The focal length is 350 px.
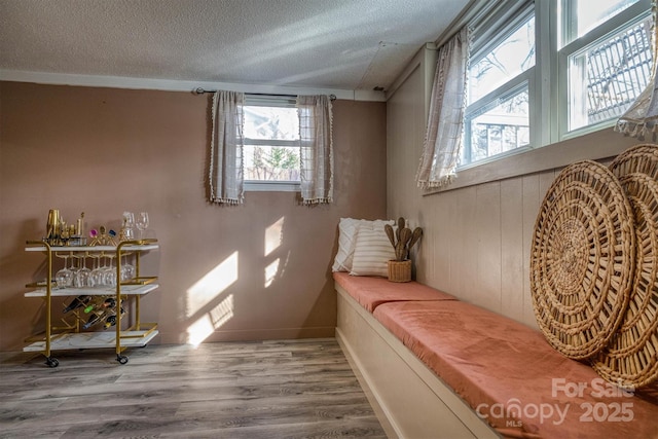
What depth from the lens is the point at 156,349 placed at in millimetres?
2908

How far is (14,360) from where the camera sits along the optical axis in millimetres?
2668

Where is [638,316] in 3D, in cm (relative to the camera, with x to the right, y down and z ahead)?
(80, 25, 89)

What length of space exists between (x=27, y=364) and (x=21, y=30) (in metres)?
2.35

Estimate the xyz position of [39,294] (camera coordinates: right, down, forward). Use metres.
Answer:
(-2.15, 0.56, 2.57)

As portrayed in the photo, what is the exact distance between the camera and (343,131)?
3.34 metres

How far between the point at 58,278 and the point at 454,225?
9.75 ft

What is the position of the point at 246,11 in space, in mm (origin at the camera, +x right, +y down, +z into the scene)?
(-503, -1262, 2109)

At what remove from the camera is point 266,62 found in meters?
2.77

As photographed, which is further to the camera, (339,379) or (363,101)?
(363,101)

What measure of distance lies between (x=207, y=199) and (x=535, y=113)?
259cm

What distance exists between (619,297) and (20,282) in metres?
3.89

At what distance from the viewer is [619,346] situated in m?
0.95

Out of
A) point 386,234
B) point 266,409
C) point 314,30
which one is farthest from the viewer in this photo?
point 386,234

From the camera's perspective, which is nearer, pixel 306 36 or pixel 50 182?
pixel 306 36

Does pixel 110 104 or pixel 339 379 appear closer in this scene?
pixel 339 379

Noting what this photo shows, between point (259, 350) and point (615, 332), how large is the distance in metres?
2.50

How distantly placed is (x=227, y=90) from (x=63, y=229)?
1789 millimetres

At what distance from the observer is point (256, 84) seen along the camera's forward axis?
3197 millimetres

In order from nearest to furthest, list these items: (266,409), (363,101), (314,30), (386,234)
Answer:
(266,409) → (314,30) → (386,234) → (363,101)

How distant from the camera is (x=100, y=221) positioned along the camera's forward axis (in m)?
2.99

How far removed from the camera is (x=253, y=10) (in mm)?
2102

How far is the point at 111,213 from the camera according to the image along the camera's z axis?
3.01m
